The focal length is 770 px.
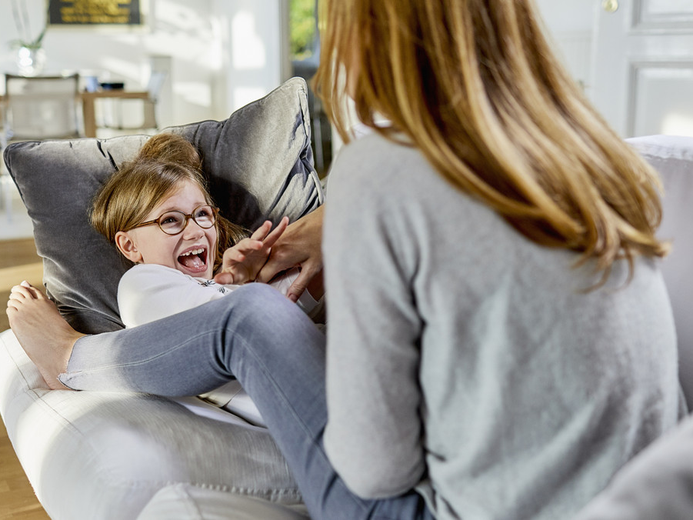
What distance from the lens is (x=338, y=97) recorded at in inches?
32.6

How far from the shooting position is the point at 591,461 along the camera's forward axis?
748 mm

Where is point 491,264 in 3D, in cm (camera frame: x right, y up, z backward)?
(13, 0, -69)

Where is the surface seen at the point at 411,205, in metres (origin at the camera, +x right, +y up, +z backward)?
(0.06, 0.05, -0.69)

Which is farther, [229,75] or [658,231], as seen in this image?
[229,75]

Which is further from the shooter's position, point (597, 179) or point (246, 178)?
point (246, 178)

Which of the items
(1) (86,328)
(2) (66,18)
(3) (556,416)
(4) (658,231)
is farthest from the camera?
(2) (66,18)

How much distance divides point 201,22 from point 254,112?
5.93m

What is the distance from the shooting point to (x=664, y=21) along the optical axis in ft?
9.82

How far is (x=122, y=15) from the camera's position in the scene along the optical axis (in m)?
6.81

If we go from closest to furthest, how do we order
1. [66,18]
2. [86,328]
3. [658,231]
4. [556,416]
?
[556,416], [658,231], [86,328], [66,18]

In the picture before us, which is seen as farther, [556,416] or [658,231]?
[658,231]

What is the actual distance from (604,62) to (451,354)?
2.77m

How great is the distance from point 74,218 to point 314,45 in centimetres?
486

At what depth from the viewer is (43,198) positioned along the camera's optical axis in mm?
1521

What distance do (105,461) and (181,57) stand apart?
21.5 feet

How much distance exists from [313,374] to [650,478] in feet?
1.93

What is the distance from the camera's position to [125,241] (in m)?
1.47

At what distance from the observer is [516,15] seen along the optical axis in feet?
2.58

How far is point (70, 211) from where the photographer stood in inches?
59.6

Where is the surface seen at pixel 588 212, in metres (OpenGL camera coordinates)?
(0.22, 0.04, -0.71)

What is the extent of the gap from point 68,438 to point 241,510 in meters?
0.33

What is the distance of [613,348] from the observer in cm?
72
